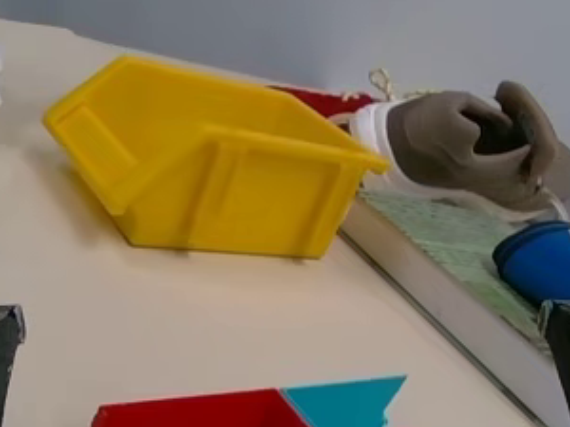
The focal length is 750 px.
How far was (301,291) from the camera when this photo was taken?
0.454 meters

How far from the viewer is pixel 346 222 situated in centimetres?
56.3

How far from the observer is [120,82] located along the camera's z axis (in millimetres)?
473

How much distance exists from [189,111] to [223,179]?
113mm

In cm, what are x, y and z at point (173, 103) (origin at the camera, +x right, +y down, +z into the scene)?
(-7.4, -7.3, 50.2)

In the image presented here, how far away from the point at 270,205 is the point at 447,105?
264 mm

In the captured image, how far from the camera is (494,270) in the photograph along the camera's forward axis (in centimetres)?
52.6

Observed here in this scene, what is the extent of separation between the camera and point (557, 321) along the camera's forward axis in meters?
0.102

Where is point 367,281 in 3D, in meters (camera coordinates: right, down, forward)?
(0.056, 0.047, 0.512)

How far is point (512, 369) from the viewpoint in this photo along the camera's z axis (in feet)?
1.446

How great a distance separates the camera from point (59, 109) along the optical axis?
458 mm

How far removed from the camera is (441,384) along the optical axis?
0.418 m

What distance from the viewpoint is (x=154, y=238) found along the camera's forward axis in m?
0.414

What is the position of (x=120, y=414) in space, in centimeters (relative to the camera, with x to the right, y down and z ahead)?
(-5.2, 6.4, 23.1)

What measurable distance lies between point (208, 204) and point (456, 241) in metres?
0.220

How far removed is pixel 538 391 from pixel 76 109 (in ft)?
1.044

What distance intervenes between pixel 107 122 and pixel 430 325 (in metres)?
0.244

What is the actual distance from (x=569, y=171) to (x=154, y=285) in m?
0.582
